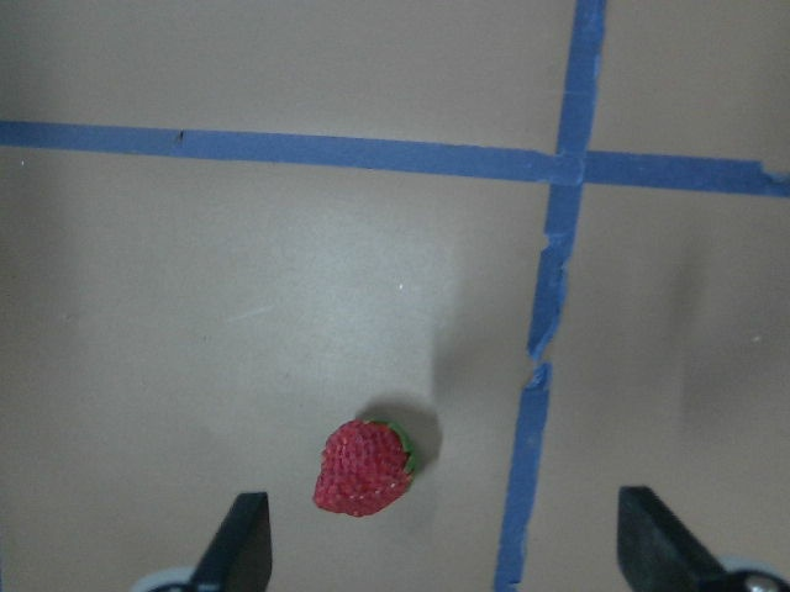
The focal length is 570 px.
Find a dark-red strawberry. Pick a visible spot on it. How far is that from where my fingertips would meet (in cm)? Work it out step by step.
Where the fingertips would meet: pixel (440, 503), depth ≈ 16.0 cm
Dark-red strawberry: pixel (365, 459), depth ≈ 18.6 cm
Ahead = object depth - fingertip depth = 18.6 - 16.0 = 2.6 cm
Right of the fingertips ≈ -2.2 cm
Down from the fingertips ≈ -0.5 cm
Total distance = sqrt(ahead^2 + right^2 + down^2) = sqrt(2.6^2 + (-2.2)^2 + (-0.5)^2) = 3.4 cm
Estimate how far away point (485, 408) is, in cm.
19.8
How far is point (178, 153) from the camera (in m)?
0.211
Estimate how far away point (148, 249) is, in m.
0.221
